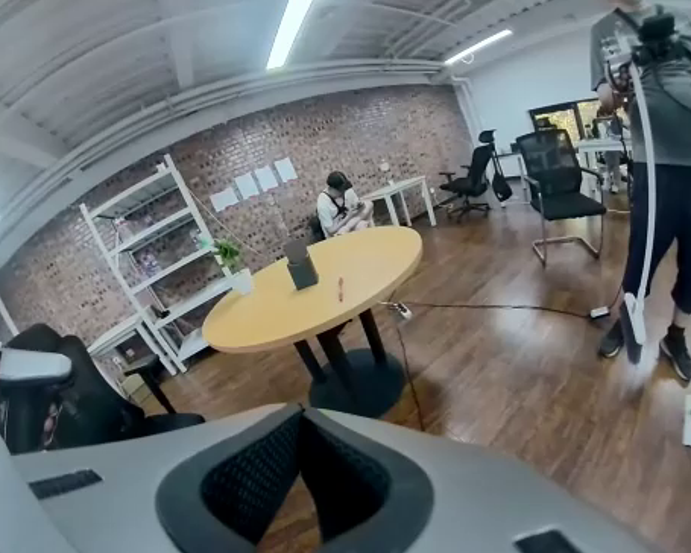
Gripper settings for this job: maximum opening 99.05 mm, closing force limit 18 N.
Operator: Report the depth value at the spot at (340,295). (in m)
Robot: 0.62 metres
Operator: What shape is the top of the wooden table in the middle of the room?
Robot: The tabletop is rounded, looking like an oval from this view.
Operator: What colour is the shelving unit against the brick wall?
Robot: White
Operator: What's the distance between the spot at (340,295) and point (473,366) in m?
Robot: 0.88 metres
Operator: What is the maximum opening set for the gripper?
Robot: The gripper's maximum opening is set to 99.05 mm.
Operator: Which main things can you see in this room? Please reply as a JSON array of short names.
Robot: ["table", "potted plant", "shelving unit", "office chairs", "white desk", "papers on the wall", "people", "ceiling lights"]
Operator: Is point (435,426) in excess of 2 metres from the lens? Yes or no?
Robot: No
